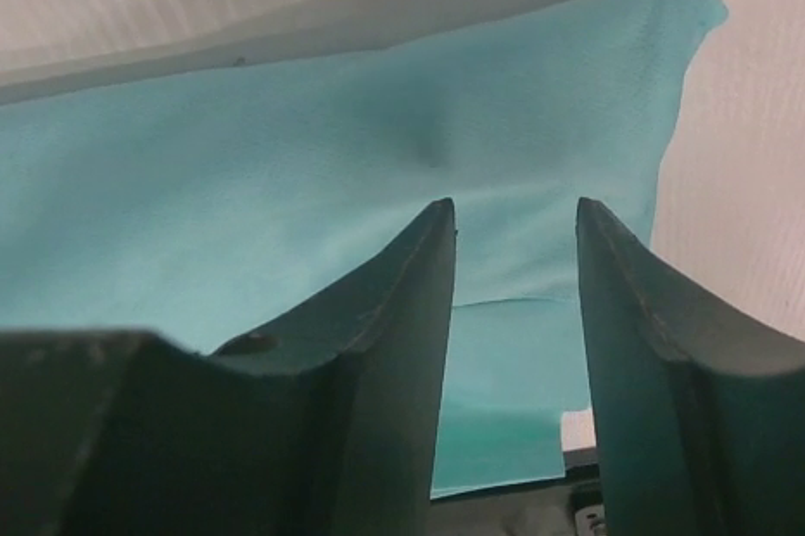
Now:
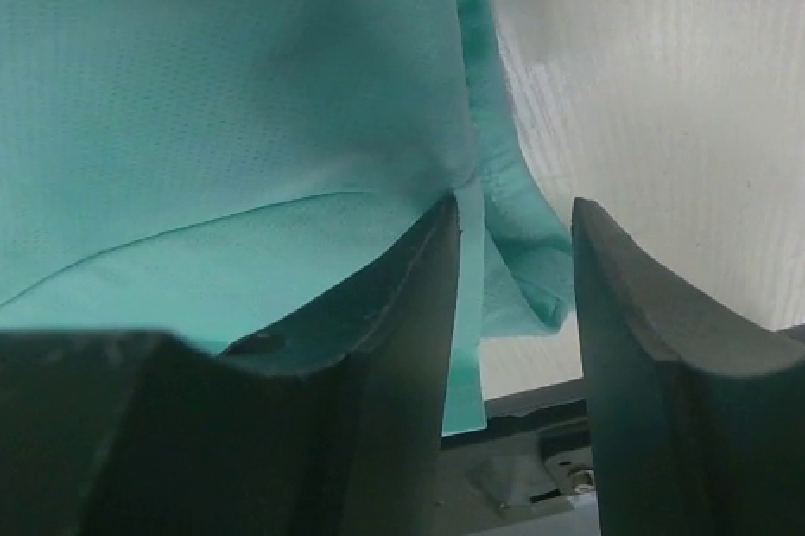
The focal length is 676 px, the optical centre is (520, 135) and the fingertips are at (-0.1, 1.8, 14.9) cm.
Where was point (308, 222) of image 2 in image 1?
[508, 315]
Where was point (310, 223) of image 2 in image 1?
[509, 317]
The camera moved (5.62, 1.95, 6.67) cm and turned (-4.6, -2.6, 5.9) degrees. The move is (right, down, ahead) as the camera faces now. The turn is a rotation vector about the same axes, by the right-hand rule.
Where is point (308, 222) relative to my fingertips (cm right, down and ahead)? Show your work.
In image 1: (508, 315)
Lens distortion: small
Corrected for the turn = (508, 315) rotated by (4.6, 2.6, -5.9) degrees = (554, 257)
Shift in x = 554 - 308 = 246 px
Pixels from centre = 554 - 520 = 34 px
Depth = (focal length * move right - pixels from centre * move ahead) / shift = (676 * 5.62 - 34 * 6.67) / 246 = (3799.12 - 226.78) / 246 = 3572.34 / 246 = 14.5 cm
Right of the camera = (x - centre x) * depth / focal length = (308 - 520) * 14.5 / 676 = -4.5 cm
Down from the camera = (y - centre y) * depth / focal length = (222 - 135) * 14.5 / 676 = 1.9 cm
Offset = (right, down, depth) - fingertips = (-4.5, 1.9, 14.5) - (-0.1, 1.8, 14.9) = (-4.4, 0.1, -0.4) cm
Between the fingers? maybe
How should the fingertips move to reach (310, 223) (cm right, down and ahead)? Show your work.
In image 1: (509, 317)
Lens distortion: small
Corrected for the turn = (509, 317) rotated by (4.6, 2.6, -5.9) degrees = (555, 259)
Shift in x = 555 - 310 = 245 px
Pixels from centre = 555 - 520 = 35 px
Depth = (focal length * move right - pixels from centre * move ahead) / shift = (676 * 5.62 - 35 * 6.67) / 245 = (3799.12 - 233.45) / 245 = 3565.67 / 245 = 14.6 cm
Right of the camera = (x - centre x) * depth / focal length = (310 - 520) * 14.6 / 676 = -4.5 cm
Down from the camera = (y - centre y) * depth / focal length = (223 - 135) * 14.6 / 676 = 1.9 cm
Offset = (right, down, depth) - fingertips = (-4.5, 1.9, 14.6) - (-0.1, 1.8, 14.9) = (-4.4, 0.1, -0.3) cm
Between the fingers? maybe
